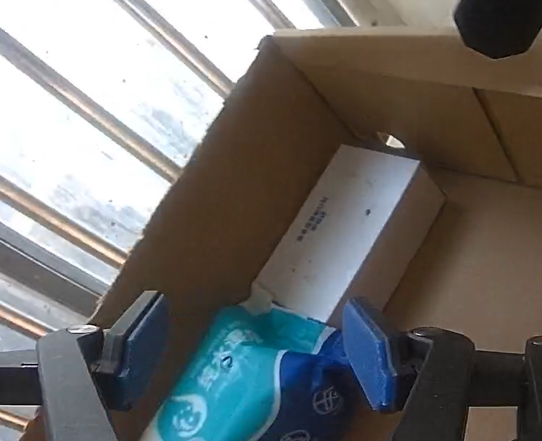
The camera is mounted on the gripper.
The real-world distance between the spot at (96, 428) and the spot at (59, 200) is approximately 639 millimetres.
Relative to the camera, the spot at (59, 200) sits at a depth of 660 millimetres.
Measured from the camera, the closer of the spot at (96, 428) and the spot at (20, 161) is the spot at (96, 428).
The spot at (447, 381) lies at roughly 87 millimetres from the camera.
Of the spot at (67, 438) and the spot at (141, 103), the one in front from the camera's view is the spot at (67, 438).
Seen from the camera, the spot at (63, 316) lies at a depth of 657 millimetres.
